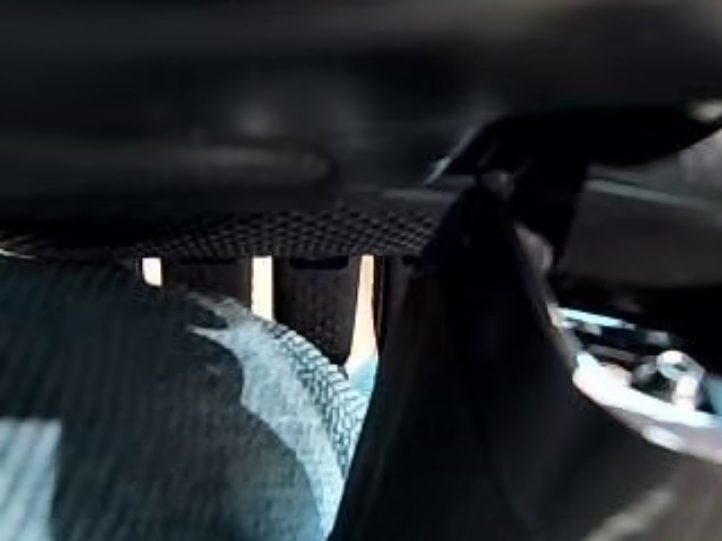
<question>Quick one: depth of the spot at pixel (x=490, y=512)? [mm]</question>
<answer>65 mm</answer>
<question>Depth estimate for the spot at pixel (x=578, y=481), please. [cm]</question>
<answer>6.0 cm</answer>
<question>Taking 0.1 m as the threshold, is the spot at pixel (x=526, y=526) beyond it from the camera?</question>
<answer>no</answer>
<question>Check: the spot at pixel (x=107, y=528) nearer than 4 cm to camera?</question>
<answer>no</answer>
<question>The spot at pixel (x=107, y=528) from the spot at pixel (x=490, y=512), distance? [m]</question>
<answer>0.042 m</answer>
